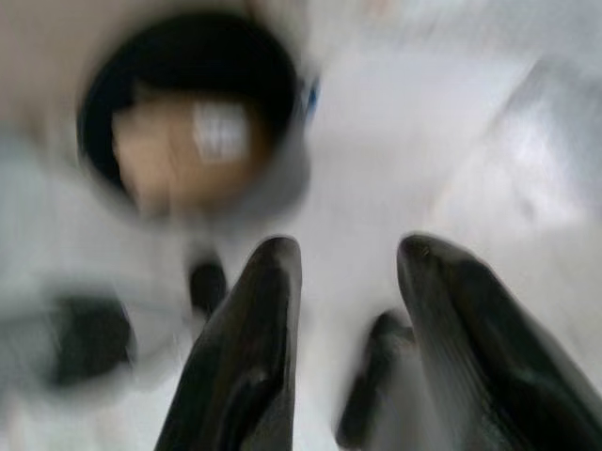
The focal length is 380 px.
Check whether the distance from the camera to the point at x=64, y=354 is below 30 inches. Yes
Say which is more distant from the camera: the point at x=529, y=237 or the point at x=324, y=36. The point at x=324, y=36
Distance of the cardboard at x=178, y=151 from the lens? 21 inches
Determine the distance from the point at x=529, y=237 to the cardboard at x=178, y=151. 22 inches
